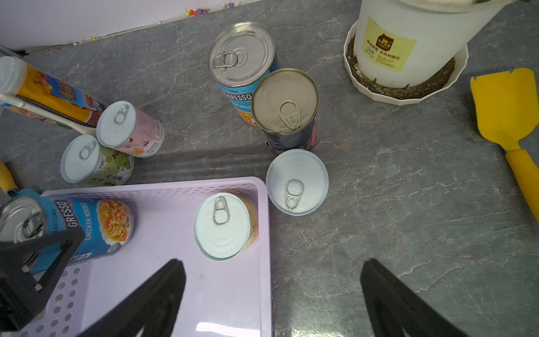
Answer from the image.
### What lateral offset do the fingertips have to make up to be aligned with the can at (242, 60) in centimetres?
Left 3.5 centimeters

### From the camera, how far is the can at (242, 60) in centimetres?
22.6 centimeters

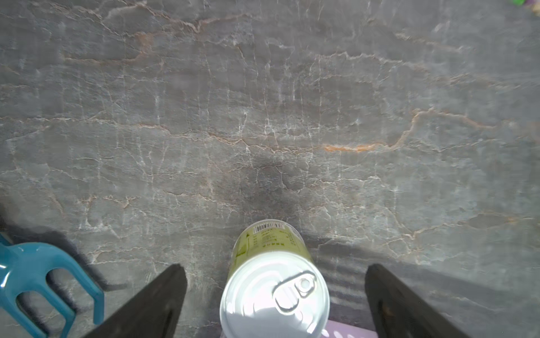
### What lateral offset do the fingertips have to make up to be aligned with the can at (276, 297) in centimetres?
Right 0.3 centimeters

### From the camera, how far is the can at (276, 297) in centimetres?
13.0 centimeters

